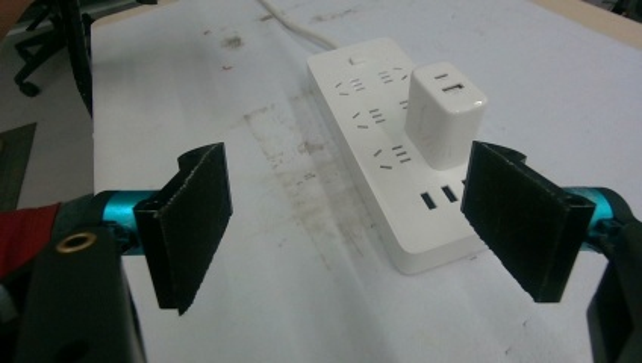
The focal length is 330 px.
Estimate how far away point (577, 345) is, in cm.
16.6
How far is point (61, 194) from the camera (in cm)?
119.2
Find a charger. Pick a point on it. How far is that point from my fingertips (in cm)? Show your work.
Where the fingertips would meet: pixel (346, 200), depth ≈ 11.2 cm
Charger: pixel (442, 114), depth ≈ 18.2 cm
Forward = object depth - fingertip depth = 18.2 - 11.2 = 7.0 cm
Right of the fingertips ≈ 5.9 cm
Down from the fingertips ≈ -4.4 cm
Total distance = sqrt(forward^2 + right^2 + down^2) = sqrt(7.0^2 + 5.9^2 + (-4.4)^2) = 10.2 cm
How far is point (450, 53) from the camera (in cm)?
33.7
